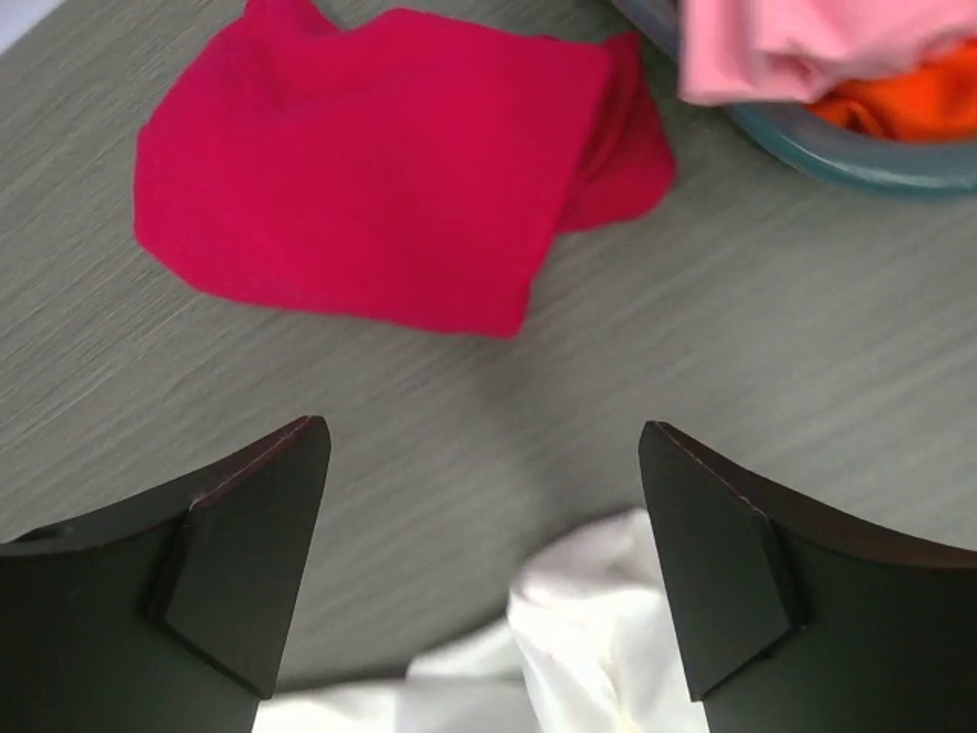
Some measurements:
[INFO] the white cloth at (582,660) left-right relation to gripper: right
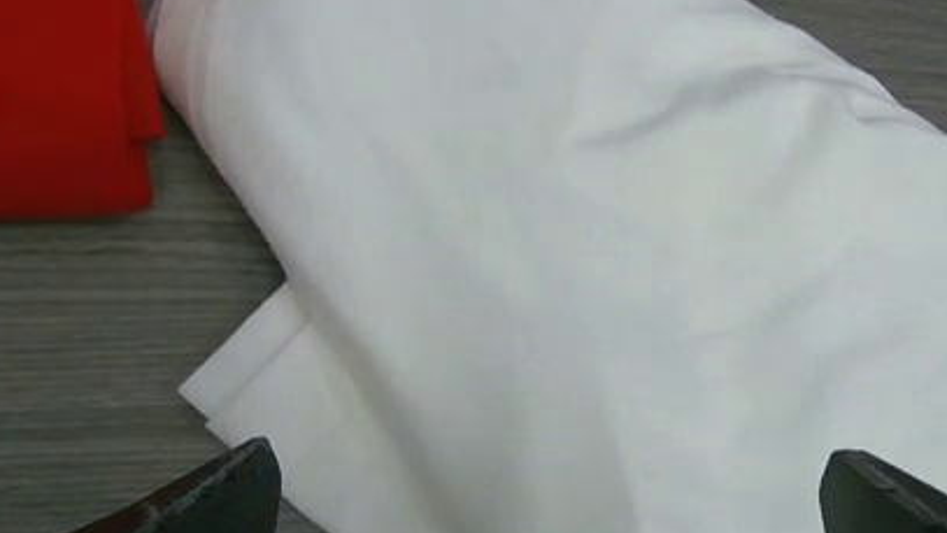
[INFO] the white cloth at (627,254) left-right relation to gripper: right
